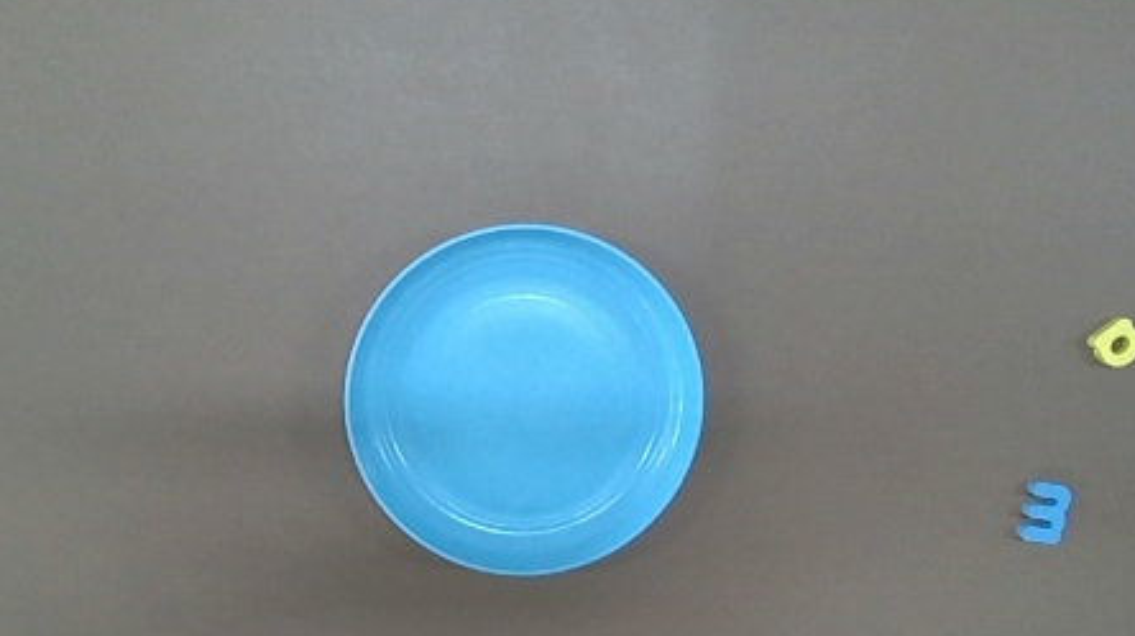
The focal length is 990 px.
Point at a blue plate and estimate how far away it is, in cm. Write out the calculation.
Location: (525, 402)
Edges: (398, 526), (651, 273)
Span in pixels = sqrt((651 - 398)^2 + (526 - 273)^2) = 358 px
True span: about 19.7 cm
Depth = focal length * true span / span in pixels = 990 * 19.7 / 358 = 54.5 cm
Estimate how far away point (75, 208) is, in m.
0.54
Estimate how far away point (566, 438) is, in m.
0.57
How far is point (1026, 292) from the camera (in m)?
0.56
